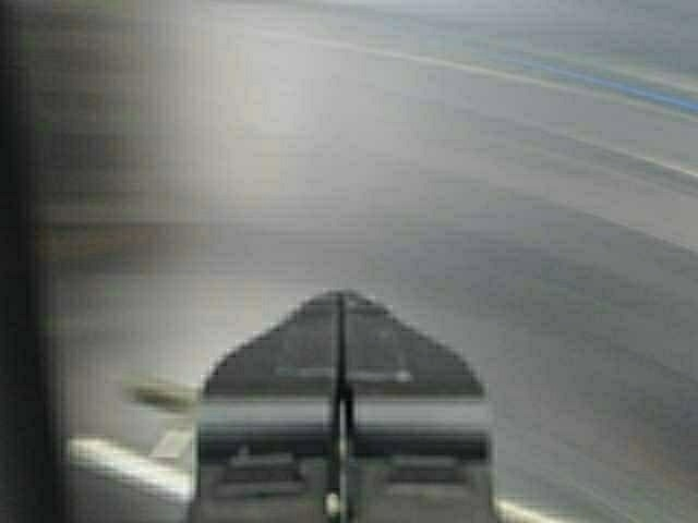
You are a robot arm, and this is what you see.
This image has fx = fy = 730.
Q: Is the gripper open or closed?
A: Closed, or very nearly so
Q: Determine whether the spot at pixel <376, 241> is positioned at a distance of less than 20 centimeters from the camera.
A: No.
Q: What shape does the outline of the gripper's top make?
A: A rounded peak
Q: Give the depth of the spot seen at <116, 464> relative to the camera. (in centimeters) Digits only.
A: 48.4
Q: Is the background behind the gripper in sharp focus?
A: No, the background is heavily blurred.
